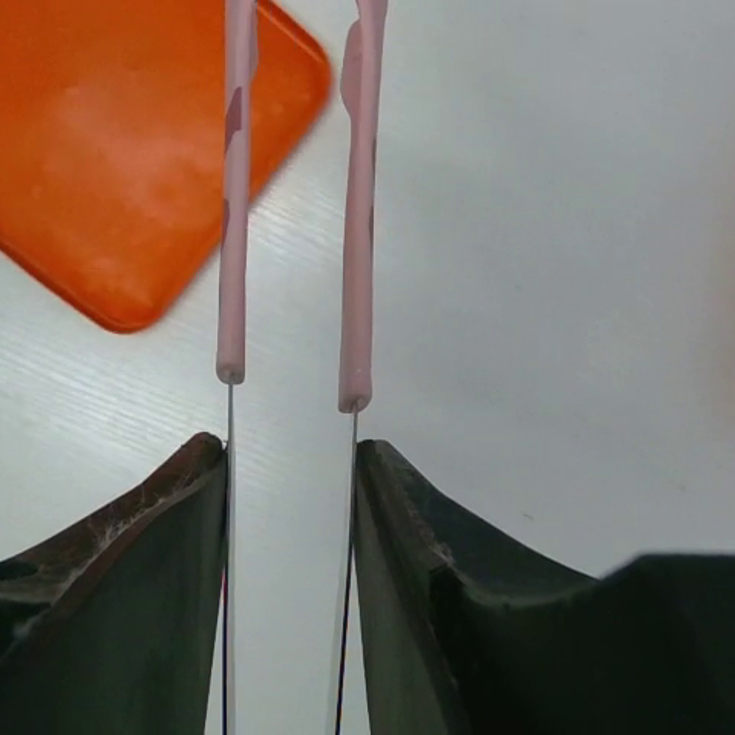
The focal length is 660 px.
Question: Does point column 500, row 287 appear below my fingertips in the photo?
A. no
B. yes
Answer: A

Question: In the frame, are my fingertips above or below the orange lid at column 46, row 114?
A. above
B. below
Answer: B

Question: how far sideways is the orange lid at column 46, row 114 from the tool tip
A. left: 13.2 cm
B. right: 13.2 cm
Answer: A

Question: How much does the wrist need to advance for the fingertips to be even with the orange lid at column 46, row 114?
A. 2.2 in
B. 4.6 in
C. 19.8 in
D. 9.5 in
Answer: D

